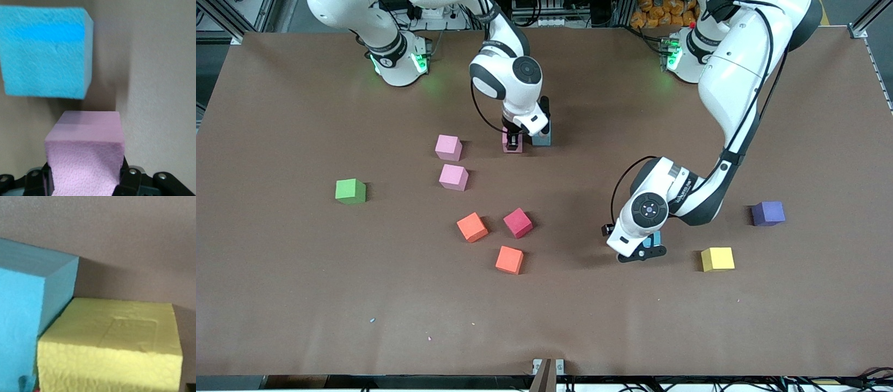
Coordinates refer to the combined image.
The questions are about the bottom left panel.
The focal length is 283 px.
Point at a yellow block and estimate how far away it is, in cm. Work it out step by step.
Pixel: (110, 361)
Edge pixels: (39, 380), (180, 380)
Apparent size = 180 - 39 = 141 px
Physical size ≈ 5.8 cm
Distance = focal length × physical size / apparent size = 283 × 5.8 / 141 = 11.6 cm
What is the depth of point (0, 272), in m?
0.112
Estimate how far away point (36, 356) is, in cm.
12.1
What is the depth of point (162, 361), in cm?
10.9
